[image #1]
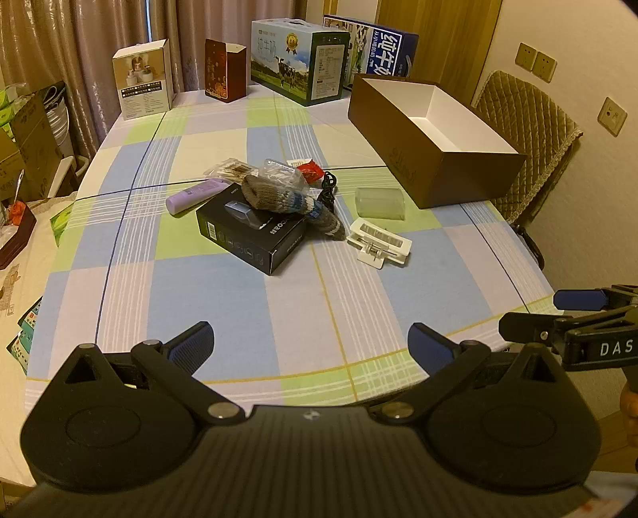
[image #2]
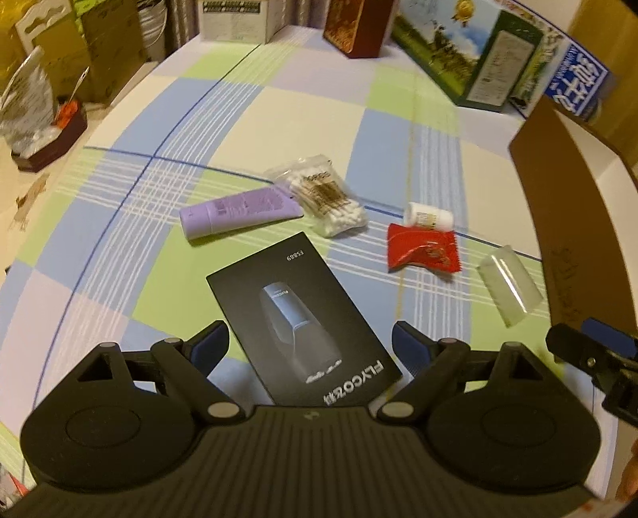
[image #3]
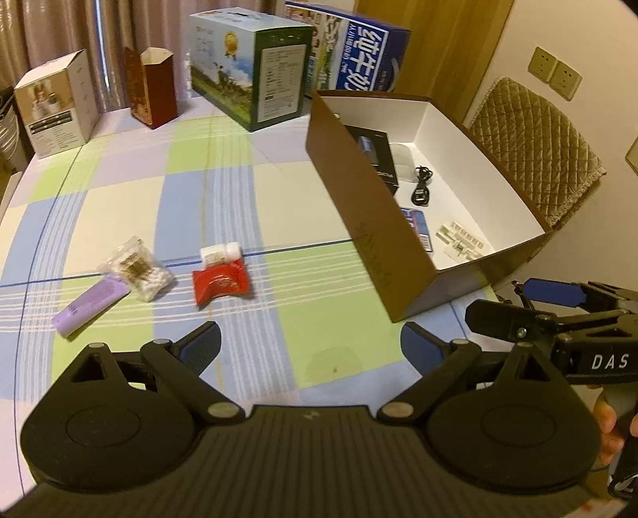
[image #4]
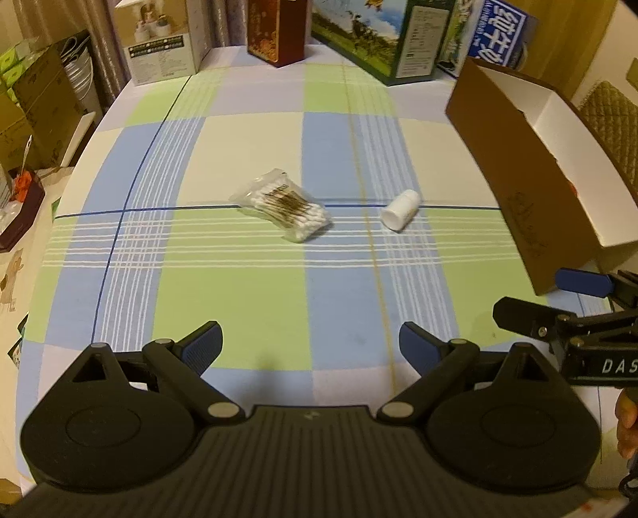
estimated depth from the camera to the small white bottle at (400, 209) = 30.2 centimetres
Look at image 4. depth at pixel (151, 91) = 43.0 centimetres
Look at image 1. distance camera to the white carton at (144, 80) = 54.9 centimetres
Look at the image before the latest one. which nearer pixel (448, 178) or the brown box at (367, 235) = the brown box at (367, 235)
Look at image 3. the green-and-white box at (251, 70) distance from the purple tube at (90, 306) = 42.4 centimetres
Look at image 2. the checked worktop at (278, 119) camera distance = 34.2 centimetres
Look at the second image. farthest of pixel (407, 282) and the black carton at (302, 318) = pixel (407, 282)
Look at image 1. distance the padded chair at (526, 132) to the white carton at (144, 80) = 112.0 centimetres
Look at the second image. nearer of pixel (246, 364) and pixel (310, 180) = pixel (246, 364)
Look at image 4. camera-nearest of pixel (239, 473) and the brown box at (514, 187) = pixel (239, 473)
